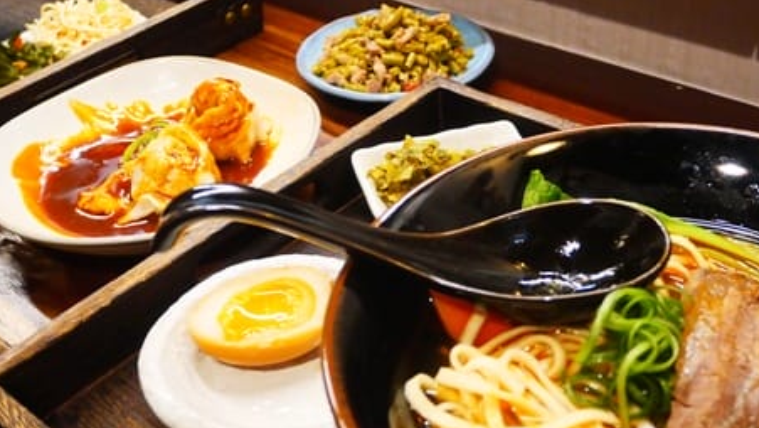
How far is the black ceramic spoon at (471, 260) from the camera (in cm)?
31.8
